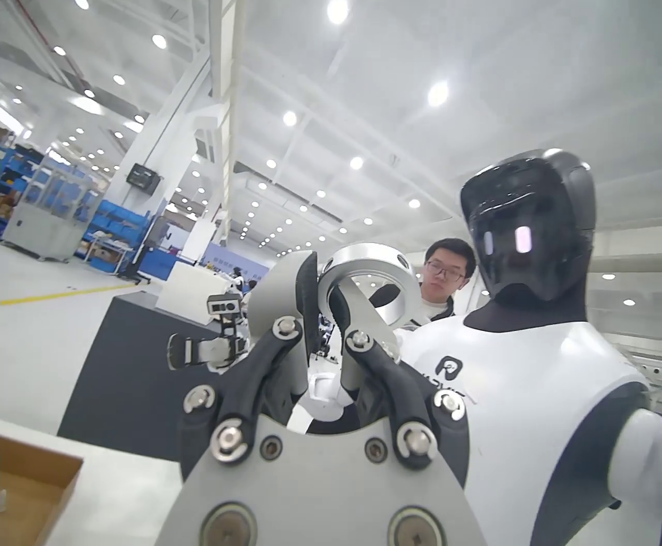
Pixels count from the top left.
<question>From the spot at 144,83, how far is the spot at 246,80? Measure in cm. Tell me briefly.</question>
<answer>A string stretched from the spot at 144,83 to the spot at 246,80 would measure 275 cm.</answer>
<question>So how far away from us is the spot at 246,80 in this picture? Measure in cm. Tell me briefly.</question>
<answer>In this image, the depth of the spot at 246,80 is roughly 561 cm.</answer>
<question>The spot at 475,87 is how far from the camera? Measure in cm. Tell me briefly.</question>
<answer>The camera sees the spot at 475,87 at a depth of 408 cm.</answer>
<question>Distance of the spot at 467,66 from the lens? Measure in cm. Tell me briefly.</question>
<answer>Looking through the camera, the spot at 467,66 is about 385 cm away.</answer>
<question>How far apart are the spot at 467,66 and the spot at 197,115 in real space, point to point? Measure in cm. Tell me briefly.</question>
<answer>The Euclidean distance from the spot at 467,66 to the spot at 197,115 measures 590 cm.</answer>
<question>how far away is the spot at 268,123 from the camera in this shot
Measure in cm. Tell me briefly.</question>
<answer>The range from the camera to the spot at 268,123 is 650 cm.</answer>
